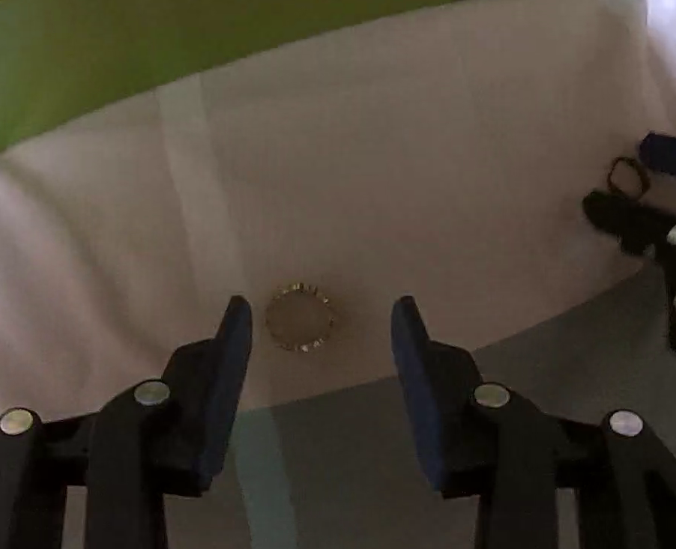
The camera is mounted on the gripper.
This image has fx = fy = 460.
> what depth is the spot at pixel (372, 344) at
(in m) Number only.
0.144
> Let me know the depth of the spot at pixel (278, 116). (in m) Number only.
0.147
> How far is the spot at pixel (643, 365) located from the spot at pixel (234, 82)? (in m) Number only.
0.191
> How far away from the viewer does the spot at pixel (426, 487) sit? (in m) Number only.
0.141
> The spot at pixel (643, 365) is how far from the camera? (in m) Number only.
0.154
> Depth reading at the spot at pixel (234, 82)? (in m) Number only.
0.147
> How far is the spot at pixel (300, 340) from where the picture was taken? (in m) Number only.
0.141
